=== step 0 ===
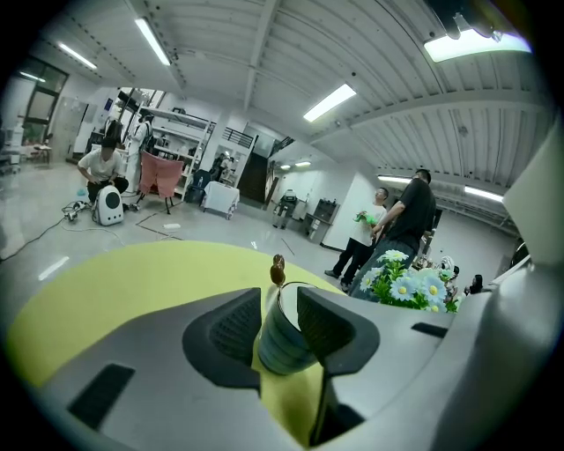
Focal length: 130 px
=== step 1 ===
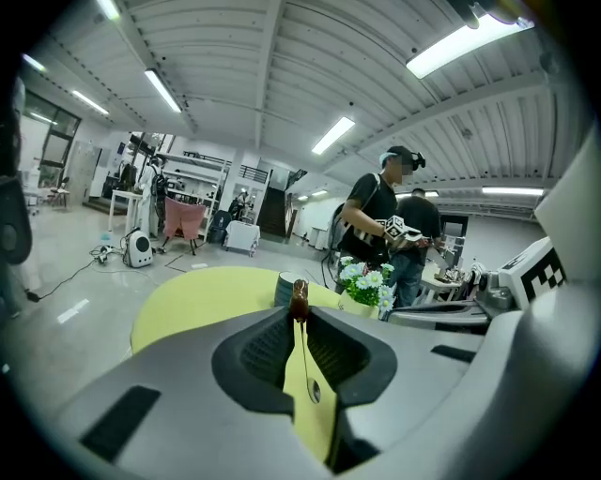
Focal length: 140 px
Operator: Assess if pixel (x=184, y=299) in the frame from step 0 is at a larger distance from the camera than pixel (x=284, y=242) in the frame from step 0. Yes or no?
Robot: no
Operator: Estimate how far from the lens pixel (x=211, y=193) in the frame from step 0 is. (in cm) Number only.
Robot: 257
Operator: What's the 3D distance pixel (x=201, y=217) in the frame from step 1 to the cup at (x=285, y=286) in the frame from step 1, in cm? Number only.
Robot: 251
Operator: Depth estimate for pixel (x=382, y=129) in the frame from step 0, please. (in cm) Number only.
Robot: 204
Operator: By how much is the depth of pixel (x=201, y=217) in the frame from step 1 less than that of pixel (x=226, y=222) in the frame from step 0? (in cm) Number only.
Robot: 61
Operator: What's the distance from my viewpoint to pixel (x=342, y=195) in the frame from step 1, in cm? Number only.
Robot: 478
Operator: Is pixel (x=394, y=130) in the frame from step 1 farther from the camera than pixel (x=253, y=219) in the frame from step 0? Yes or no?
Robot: no
